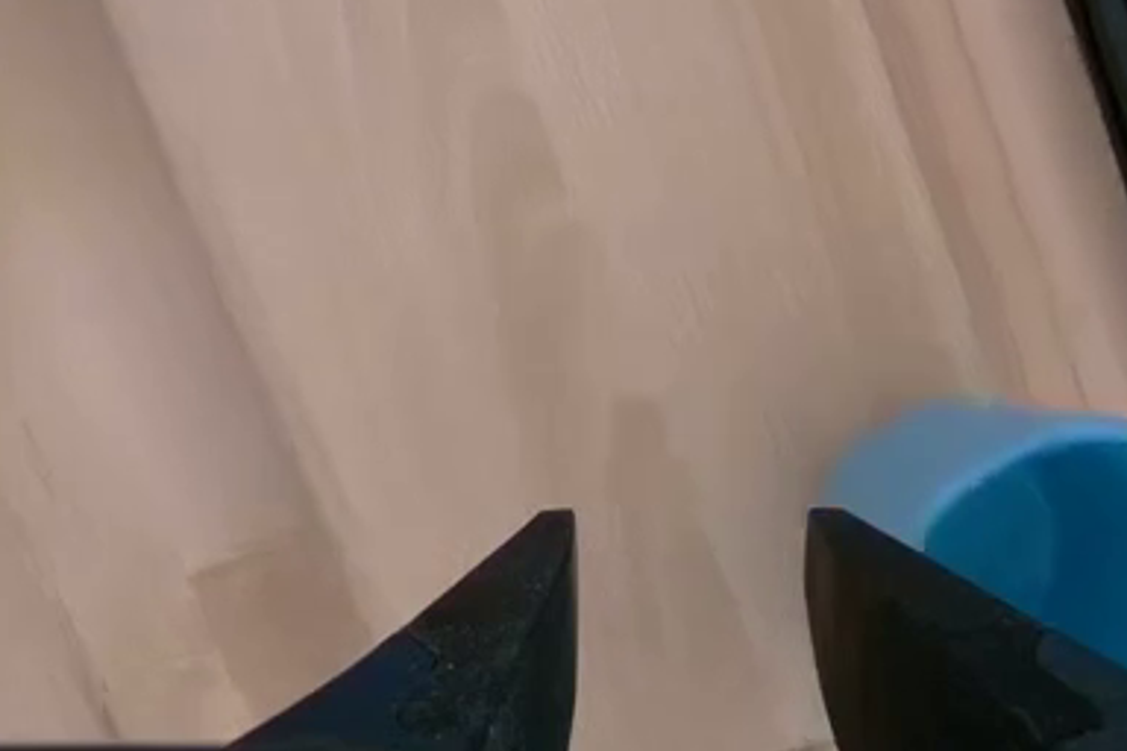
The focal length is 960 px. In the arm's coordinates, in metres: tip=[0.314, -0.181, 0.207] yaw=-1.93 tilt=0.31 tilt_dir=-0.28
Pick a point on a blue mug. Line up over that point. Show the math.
Blue mug: pixel (1090, 579)
Spot straight below the gripper: (662, 419)
Error right in the image ≈ 0.112 m
Error up in the image ≈ -0.039 m
Image right, in the arm's axes = (cos(yaw), sin(yaw)) = (cos(-1.93), sin(-1.93)) = (-0.352, -0.936)
Image up, in the arm's axes = (-sin(yaw), cos(yaw)) = (0.936, -0.352)
Move = error right * image right + error up * image up = 0.112 * (-0.352, -0.936) + (-0.039) * (0.936, -0.352) = (-0.076, -0.091) m
New position = tip + move = (0.314, -0.181) + (-0.076, -0.091) = (0.238, -0.272) m
Length of the move = sqrt((-0.076)^2 + (-0.091)^2) = 0.119 m
Lined up before the move (within 0.02 m)? 0.119 >= 0.02, so no
